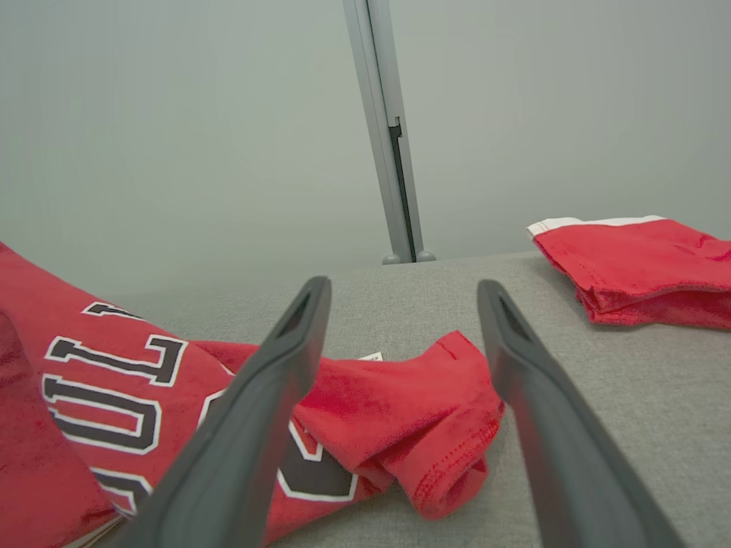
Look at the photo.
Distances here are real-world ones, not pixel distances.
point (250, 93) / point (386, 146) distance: 0.247 metres
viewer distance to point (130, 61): 0.671 metres
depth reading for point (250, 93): 0.652 metres
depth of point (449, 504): 0.162 metres
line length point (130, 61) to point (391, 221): 0.530 metres
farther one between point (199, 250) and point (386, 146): Point (199, 250)
